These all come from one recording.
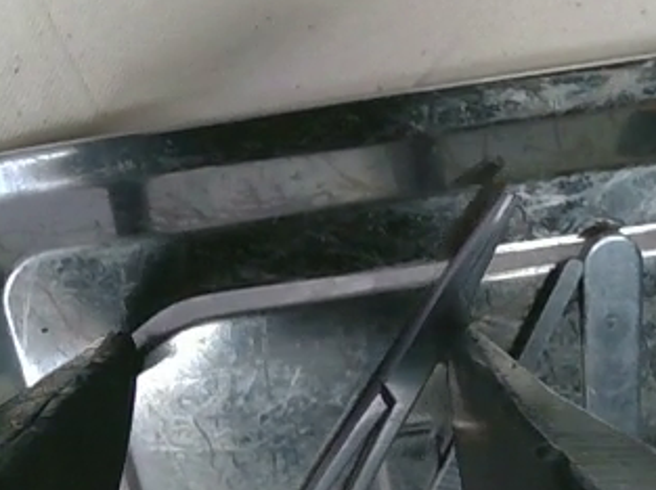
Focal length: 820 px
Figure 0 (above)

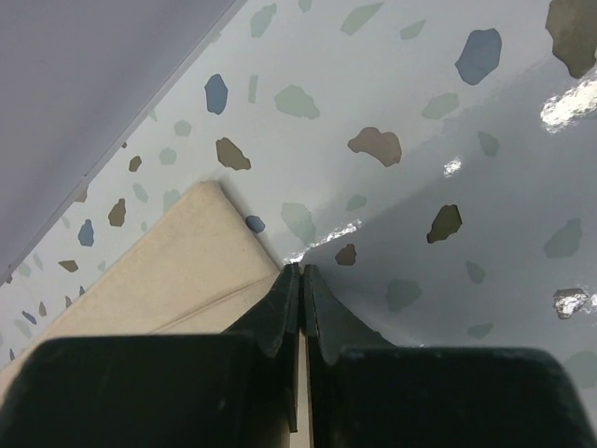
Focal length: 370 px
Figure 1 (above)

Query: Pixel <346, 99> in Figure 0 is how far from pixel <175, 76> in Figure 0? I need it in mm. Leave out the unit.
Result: 28
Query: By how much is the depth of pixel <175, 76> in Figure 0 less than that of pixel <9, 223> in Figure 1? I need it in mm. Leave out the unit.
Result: 90
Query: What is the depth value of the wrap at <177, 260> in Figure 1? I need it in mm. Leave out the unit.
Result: 185
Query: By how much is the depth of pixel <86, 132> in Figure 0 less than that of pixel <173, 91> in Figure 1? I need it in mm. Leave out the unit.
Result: 31
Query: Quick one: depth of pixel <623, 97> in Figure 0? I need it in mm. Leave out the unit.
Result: 133
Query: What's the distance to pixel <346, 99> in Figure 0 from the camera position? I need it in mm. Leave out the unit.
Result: 134
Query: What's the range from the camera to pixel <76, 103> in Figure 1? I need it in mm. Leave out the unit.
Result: 160
